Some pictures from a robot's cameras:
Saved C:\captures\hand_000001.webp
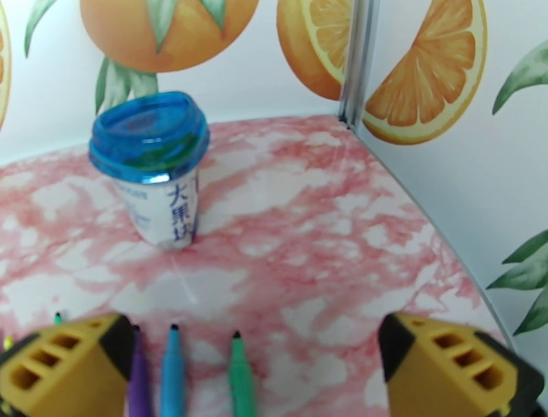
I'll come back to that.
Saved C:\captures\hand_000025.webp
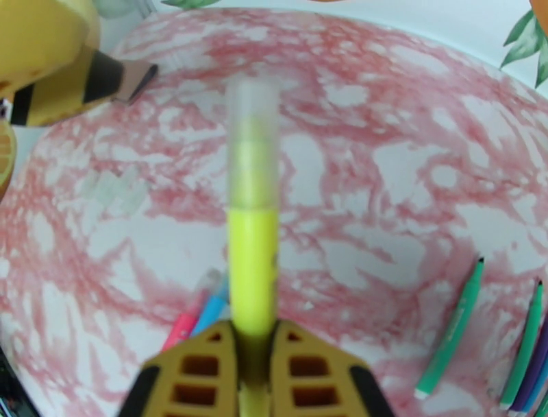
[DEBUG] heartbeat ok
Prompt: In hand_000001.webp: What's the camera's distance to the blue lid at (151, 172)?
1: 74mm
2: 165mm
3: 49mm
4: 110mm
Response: 2

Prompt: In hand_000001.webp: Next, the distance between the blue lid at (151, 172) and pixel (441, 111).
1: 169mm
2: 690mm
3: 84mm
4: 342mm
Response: 4

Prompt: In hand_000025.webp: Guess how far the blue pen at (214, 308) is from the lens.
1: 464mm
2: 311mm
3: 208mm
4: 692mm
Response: 3

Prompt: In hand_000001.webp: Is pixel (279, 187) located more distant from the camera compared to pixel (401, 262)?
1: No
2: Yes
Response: 2

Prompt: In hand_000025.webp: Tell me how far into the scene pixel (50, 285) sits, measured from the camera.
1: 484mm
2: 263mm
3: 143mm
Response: 2

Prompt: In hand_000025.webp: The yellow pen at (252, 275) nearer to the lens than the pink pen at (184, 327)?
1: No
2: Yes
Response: 2

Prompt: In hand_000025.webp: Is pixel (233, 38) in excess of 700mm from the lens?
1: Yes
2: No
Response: 2

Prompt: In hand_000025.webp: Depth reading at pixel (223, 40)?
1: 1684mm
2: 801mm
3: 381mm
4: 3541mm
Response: 3

